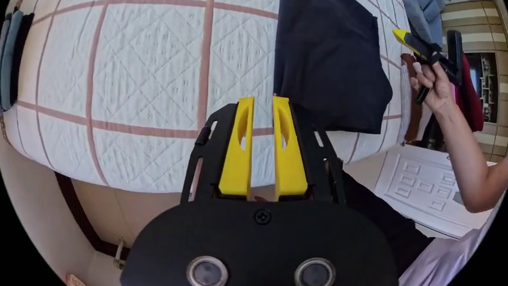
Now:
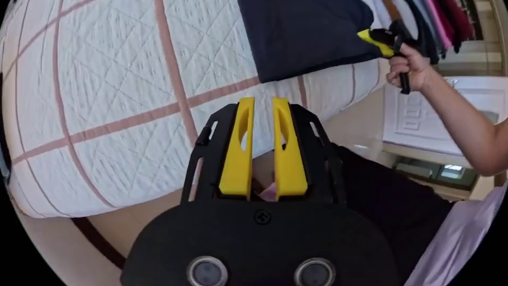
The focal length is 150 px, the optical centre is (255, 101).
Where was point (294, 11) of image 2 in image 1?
[322, 78]
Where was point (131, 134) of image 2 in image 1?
[150, 141]
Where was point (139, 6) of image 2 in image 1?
[188, 31]
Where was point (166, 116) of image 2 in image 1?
[185, 138]
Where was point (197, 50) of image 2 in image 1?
[228, 92]
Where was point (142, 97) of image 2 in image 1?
[169, 116]
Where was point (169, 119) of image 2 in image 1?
[186, 141]
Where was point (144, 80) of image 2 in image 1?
[175, 103]
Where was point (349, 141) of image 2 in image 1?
hidden
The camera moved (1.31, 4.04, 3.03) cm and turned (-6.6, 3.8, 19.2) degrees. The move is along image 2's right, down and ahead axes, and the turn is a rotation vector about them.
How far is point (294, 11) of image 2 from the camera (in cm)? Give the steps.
Same point in image 1: (322, 78)
Lens distortion: too large to triangulate
Depth by eye ≈ 20.1 cm
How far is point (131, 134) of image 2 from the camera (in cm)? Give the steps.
Same point in image 1: (150, 141)
Lens distortion: too large to triangulate
Depth by eye ≈ 12.8 cm
